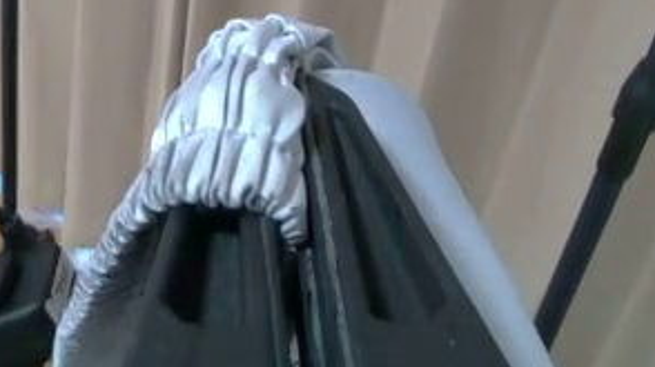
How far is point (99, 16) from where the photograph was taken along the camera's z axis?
3.351ft

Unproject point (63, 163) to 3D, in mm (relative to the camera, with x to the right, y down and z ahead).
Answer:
(-491, -36, 1296)

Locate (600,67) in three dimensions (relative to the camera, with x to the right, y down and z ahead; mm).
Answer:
(283, -123, 792)

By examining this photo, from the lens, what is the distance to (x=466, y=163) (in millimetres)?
908

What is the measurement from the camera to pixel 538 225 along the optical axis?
0.908 metres

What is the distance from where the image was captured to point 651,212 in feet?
2.762

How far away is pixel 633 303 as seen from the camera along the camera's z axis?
900 millimetres

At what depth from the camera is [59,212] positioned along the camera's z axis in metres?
1.366

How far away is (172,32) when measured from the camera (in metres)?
1.014

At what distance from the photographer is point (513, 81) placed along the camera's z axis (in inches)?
32.86

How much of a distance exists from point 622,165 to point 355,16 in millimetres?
403

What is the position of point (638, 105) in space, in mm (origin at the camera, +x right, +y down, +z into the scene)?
(226, -59, 562)

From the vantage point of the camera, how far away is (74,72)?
43.71 inches
